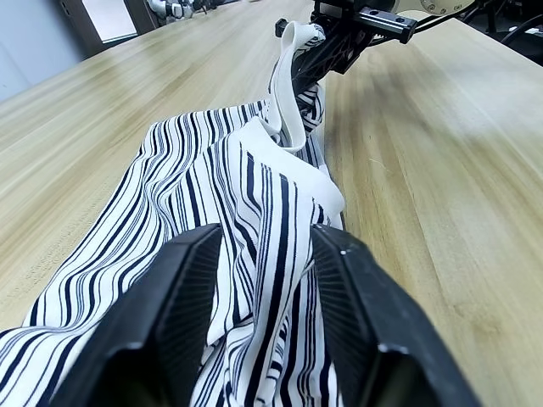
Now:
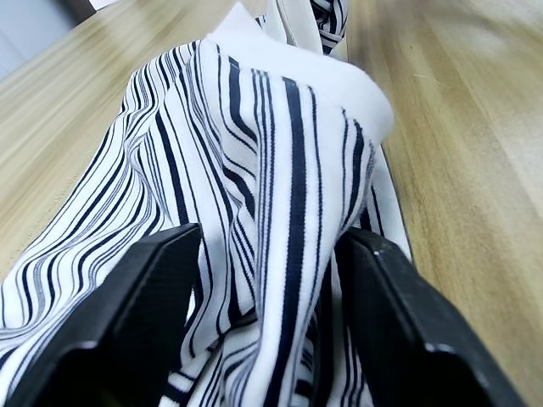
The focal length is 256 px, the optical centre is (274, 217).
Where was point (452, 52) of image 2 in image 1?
[397, 145]
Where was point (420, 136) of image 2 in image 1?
[368, 206]
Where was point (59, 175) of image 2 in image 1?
[77, 204]
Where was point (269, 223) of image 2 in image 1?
[265, 263]
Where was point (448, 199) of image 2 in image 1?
[380, 253]
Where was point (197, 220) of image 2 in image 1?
hidden
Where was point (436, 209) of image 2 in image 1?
hidden
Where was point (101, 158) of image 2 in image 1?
[121, 192]
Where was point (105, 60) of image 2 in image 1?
[117, 101]
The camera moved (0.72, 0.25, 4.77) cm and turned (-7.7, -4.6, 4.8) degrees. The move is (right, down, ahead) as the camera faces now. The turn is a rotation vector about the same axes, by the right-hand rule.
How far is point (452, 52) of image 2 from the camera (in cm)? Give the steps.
In image 1: (397, 145)
Lens distortion: small
Corrected for the turn = (397, 145) rotated by (7.7, 4.6, -4.8) degrees = (422, 90)
Disparity in y = 90 - 52 = 38 px
Pixels from centre = 90 - 217 = -127 px
Depth = (focal length * move down - pixels from centre * move ahead) / disparity = (256 * 0.25 - (-127) * 4.77) / 38 = (64 - (-605.79)) / 38 = 669.79 / 38 = 17.6 cm
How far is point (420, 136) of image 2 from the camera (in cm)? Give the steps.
In image 1: (368, 206)
Lens distortion: small
Corrected for the turn = (368, 206) rotated by (7.7, 4.6, -4.8) degrees = (391, 161)
Disparity in x = 391 - 420 = -29 px
Pixels from centre = 391 - 274 = 117 px
Depth = (focal length * move right - pixels from centre * move ahead) / disparity = (256 * 0.72 - 117 * 4.77) / (-29) = (184.32 - 558.09) / (-29) = -373.77 / (-29) = 12.9 cm
